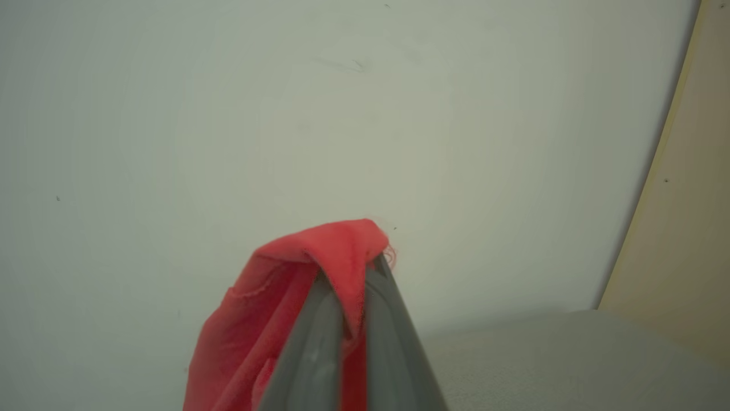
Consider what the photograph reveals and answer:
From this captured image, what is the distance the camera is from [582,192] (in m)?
0.64

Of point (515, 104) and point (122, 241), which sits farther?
point (515, 104)

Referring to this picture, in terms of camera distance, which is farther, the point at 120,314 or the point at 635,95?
the point at 635,95

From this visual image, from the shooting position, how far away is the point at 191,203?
441 millimetres

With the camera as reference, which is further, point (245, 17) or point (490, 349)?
point (490, 349)

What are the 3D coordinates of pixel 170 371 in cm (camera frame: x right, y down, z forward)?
(-37.4, 27.4, 51.5)

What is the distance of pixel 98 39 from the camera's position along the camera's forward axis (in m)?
0.33

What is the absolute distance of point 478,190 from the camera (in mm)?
569

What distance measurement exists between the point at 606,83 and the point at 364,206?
56.5 cm

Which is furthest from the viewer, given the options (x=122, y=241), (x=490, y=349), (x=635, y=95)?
(x=635, y=95)

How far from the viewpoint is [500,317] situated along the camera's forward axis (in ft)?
2.37

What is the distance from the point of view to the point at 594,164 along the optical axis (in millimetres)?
617

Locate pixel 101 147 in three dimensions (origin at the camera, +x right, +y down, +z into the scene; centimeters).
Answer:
(-37.8, -11.7, 37.8)

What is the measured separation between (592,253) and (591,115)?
0.38 metres

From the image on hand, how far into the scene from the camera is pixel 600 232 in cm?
70.8

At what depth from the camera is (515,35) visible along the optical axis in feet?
1.54

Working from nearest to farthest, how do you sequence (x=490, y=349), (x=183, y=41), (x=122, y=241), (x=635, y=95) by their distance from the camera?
1. (x=183, y=41)
2. (x=122, y=241)
3. (x=490, y=349)
4. (x=635, y=95)

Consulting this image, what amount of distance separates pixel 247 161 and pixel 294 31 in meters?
0.20

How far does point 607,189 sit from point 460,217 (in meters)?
0.41

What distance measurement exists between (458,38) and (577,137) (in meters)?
0.35

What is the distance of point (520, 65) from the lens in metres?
0.49

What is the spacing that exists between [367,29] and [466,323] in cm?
66.1

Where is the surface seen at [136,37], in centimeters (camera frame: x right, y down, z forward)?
(-29.7, -24.9, 33.8)
